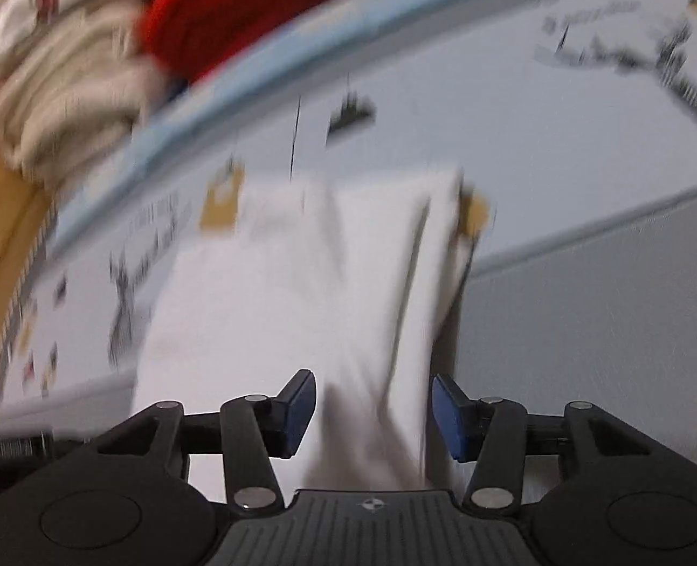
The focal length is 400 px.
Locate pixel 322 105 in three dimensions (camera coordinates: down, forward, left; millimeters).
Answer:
(-206, 437, 33)

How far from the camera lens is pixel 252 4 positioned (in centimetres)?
59.2

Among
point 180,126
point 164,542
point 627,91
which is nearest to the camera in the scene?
point 164,542

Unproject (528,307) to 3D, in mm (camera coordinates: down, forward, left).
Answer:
(14, 207, -99)

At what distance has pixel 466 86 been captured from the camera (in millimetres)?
328

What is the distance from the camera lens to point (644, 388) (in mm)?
153

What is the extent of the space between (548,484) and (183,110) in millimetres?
757

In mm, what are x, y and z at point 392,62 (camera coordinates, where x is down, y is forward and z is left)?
(-254, 414, -48)

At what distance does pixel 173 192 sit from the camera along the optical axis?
528 mm

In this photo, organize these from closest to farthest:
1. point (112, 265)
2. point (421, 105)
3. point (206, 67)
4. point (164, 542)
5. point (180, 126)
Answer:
point (164, 542) < point (421, 105) < point (112, 265) < point (180, 126) < point (206, 67)

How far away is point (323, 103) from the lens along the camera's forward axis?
0.439 m

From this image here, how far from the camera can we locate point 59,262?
28.27 inches

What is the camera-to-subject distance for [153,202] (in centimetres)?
55.0

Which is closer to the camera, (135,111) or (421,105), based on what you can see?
(421,105)

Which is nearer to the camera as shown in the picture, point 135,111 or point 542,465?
point 542,465

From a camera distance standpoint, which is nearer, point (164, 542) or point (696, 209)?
point (164, 542)

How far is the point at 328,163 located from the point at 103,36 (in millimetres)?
720

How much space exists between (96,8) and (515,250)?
3.141ft

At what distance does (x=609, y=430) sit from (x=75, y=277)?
0.773 m

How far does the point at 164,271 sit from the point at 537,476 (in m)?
0.417

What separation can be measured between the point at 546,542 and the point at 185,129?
71.0cm

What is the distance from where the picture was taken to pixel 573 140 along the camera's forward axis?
0.793 ft

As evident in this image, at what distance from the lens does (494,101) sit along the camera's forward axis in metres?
0.300
